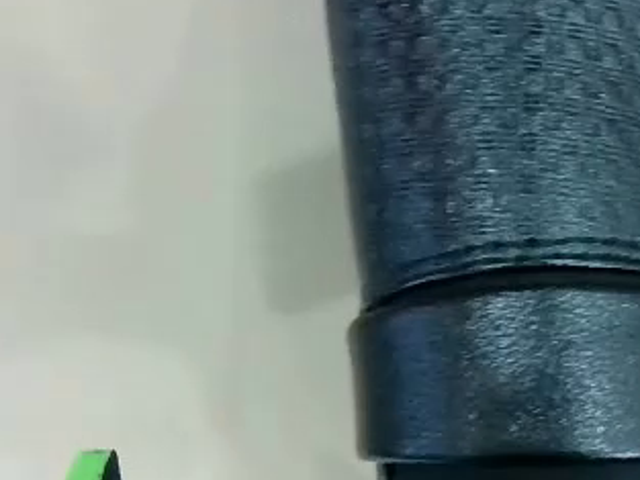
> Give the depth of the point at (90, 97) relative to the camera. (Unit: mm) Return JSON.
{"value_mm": 190}
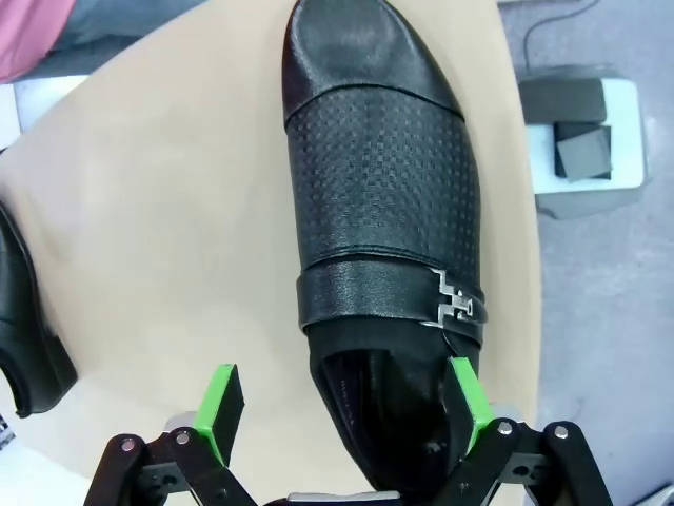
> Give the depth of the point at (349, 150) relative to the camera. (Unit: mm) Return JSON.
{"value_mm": 152}
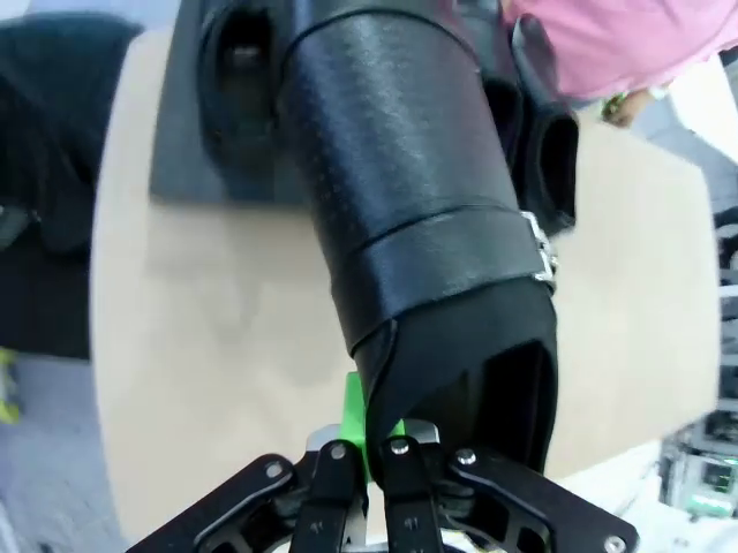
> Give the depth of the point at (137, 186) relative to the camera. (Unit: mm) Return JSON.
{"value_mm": 387}
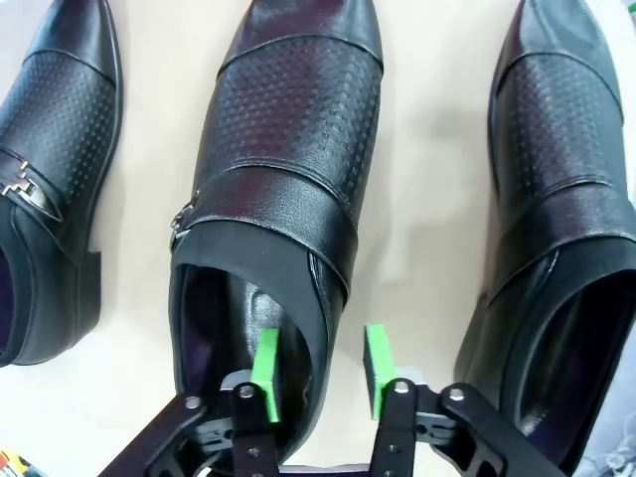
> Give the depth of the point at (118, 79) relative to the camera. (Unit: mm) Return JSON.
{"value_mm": 198}
